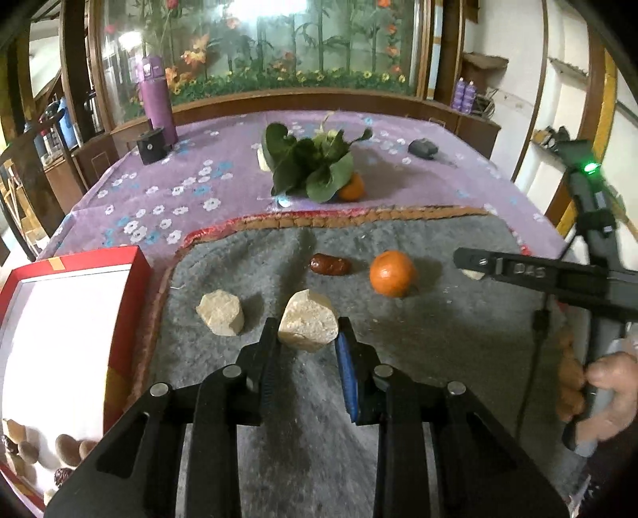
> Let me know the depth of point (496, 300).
17.2 centimeters.
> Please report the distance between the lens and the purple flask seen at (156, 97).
36.2 centimeters.
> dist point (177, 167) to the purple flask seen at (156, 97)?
20.7 centimeters.
